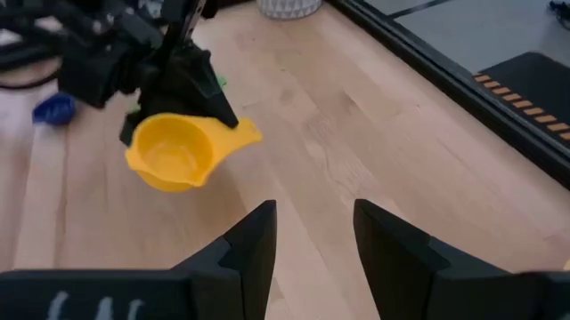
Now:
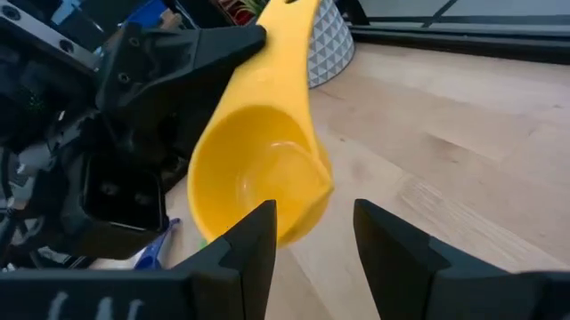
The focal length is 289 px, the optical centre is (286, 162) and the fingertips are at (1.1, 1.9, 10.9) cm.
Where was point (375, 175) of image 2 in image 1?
[297, 105]
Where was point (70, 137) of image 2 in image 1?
out of view
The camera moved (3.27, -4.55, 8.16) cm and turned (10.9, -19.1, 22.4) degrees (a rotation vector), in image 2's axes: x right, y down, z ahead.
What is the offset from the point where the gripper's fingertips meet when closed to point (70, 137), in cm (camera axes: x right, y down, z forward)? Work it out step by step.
Same point in image 1: out of view, so can't triangulate
Depth: about 14.5 cm
Right of the camera: about -11.0 cm
Down from the camera: about -1.3 cm
Offset = (right, down, depth) - fingertips = (-11.0, -1.3, 14.5) - (1.1, 1.9, 10.9) = (-12.1, -3.2, 3.6) cm
Between the fingers? no
